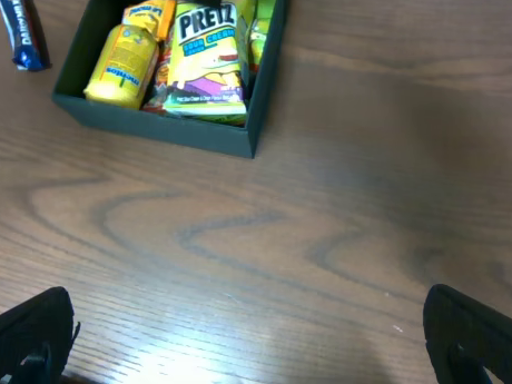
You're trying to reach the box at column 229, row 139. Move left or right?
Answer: left
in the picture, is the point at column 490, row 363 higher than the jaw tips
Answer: no
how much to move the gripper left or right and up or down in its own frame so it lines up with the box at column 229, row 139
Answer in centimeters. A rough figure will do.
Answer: left: 1, down: 4
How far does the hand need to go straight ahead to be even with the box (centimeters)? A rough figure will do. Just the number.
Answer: 26
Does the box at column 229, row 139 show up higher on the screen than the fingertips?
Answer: yes
